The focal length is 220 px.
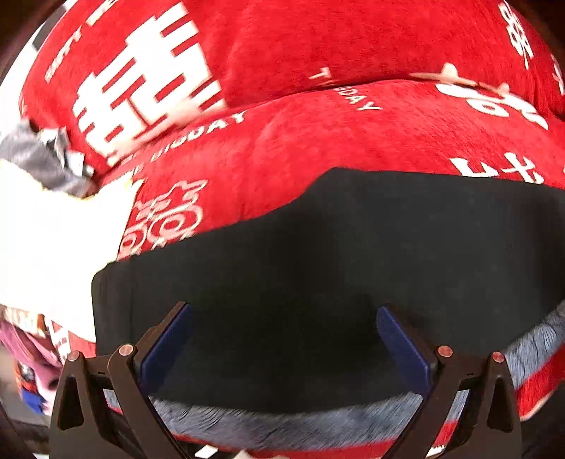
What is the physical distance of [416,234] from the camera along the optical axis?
0.127 meters

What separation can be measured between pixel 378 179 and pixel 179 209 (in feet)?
0.756

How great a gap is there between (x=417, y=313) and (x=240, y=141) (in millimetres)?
324

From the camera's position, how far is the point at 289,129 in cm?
28.0

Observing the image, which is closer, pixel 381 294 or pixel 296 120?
pixel 381 294

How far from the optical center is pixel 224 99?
331 millimetres

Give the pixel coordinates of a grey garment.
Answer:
(41, 158)

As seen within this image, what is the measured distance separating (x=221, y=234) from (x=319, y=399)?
0.485 feet

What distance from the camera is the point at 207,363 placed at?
0.140m

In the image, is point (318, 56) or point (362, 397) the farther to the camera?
point (318, 56)

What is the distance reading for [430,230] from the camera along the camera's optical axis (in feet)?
0.408

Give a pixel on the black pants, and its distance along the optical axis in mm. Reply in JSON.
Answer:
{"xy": [317, 254], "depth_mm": 152}

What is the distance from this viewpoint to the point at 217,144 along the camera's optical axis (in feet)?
1.035

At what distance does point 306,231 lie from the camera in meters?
0.160

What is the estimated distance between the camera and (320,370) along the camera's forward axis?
12.0 centimetres

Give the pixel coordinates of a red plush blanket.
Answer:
(317, 53)

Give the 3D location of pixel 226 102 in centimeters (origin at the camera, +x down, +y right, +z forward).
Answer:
(-25.7, -10.8, 33.8)

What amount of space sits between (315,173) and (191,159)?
0.208 m

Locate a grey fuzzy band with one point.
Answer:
(247, 419)

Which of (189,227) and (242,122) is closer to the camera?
(189,227)

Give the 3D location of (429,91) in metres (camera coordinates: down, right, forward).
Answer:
(-0.250, 0.245, 0.241)
